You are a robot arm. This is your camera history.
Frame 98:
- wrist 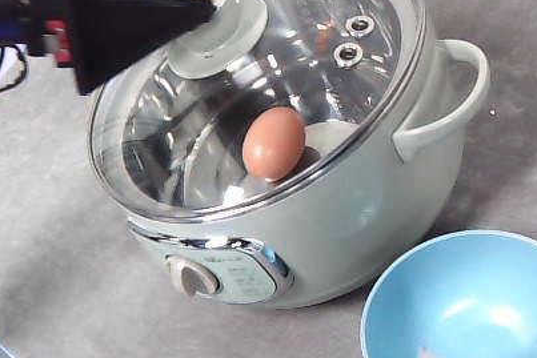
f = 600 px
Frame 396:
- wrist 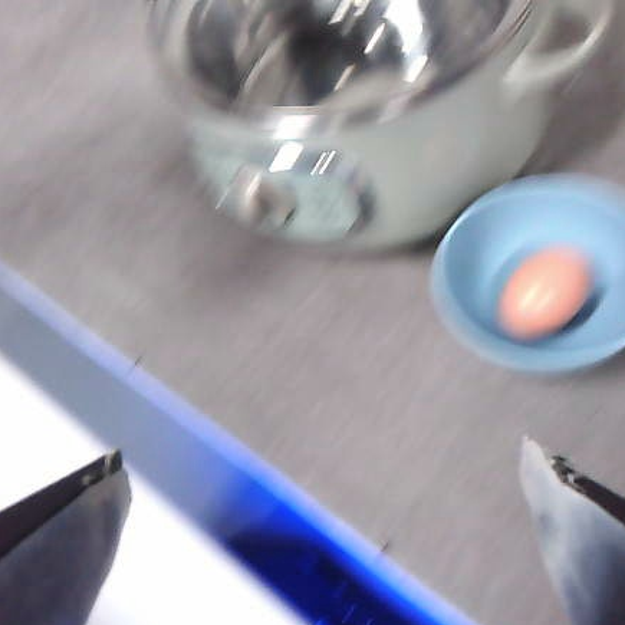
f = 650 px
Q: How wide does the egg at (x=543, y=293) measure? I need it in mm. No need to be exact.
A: roughly 41 mm
